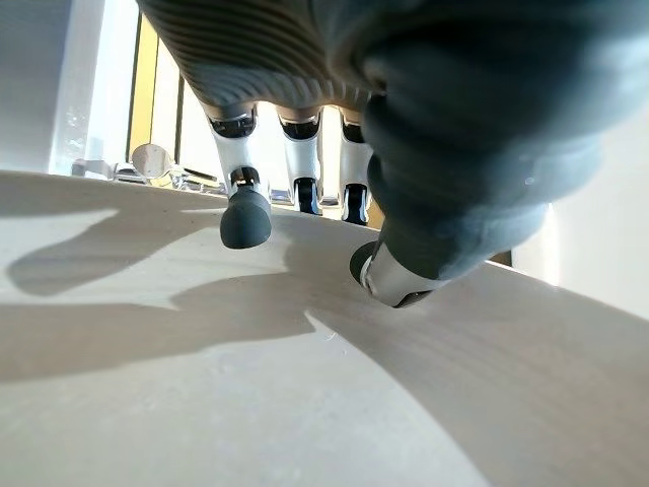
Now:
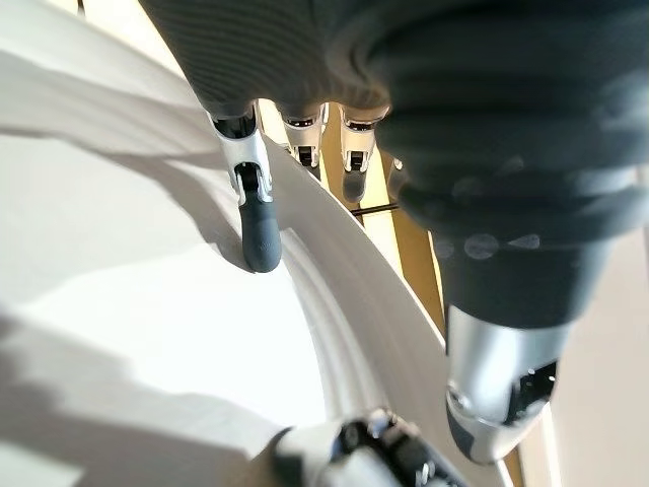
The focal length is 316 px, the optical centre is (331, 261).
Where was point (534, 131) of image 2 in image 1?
on the gripper
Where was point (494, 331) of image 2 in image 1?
on the gripper
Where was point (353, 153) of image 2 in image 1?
on the gripper
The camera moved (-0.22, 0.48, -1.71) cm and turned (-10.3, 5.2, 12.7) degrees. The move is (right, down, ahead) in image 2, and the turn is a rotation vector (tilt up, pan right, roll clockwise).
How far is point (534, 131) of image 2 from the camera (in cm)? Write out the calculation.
In image 1: it moves with the camera, so can't triangulate
Depth by eye ≈ 5.0 cm
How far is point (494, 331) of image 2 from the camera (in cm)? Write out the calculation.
In image 1: it moves with the camera, so can't triangulate
Depth by eye ≈ 7.0 cm
